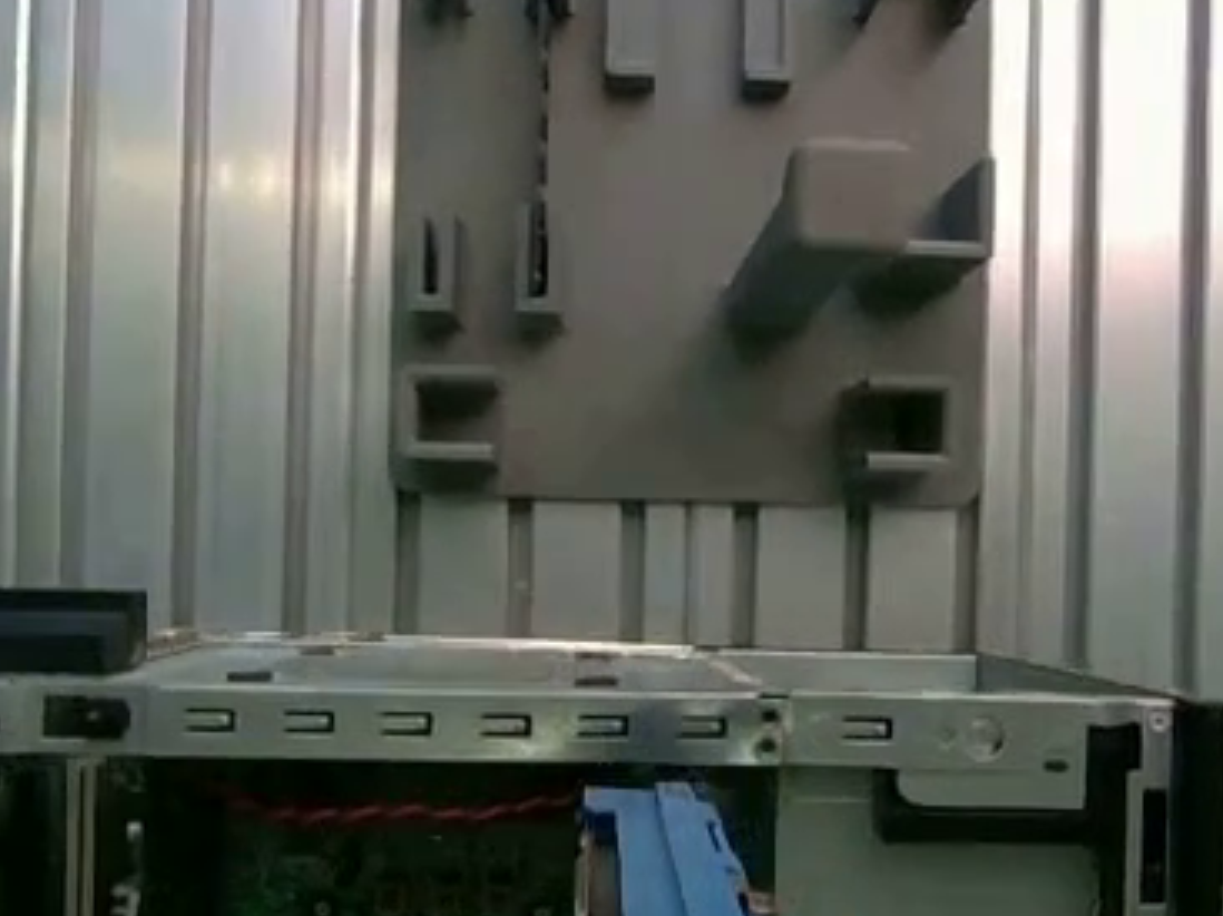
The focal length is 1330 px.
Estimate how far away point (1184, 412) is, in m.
0.471
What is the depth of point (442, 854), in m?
0.451
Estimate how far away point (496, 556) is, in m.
0.463
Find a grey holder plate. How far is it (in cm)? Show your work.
Pixel: (693, 182)
Edges: (399, 188), (990, 188)
Size in the image = 990 − 399 = 591 px
Real size ≈ 19.9 cm
Distance from the camera = focal length × real size ÷ size in the image = 1330 × 19.9 ÷ 591 = 44.8 cm
